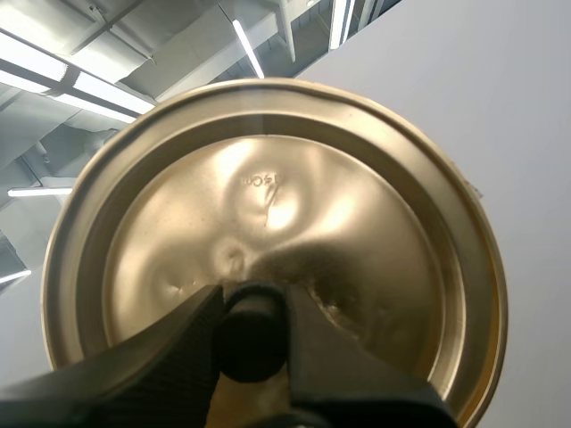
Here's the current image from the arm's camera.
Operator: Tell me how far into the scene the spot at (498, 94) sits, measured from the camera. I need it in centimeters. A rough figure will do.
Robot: 48 cm
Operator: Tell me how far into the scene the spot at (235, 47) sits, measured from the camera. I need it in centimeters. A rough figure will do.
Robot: 306 cm
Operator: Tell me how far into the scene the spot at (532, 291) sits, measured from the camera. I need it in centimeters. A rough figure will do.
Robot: 42 cm
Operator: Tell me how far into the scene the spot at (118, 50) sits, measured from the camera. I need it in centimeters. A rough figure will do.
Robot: 246 cm
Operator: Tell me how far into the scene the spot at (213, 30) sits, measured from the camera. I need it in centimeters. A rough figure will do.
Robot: 279 cm
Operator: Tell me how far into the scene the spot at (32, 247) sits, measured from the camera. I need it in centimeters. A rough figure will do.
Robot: 269 cm
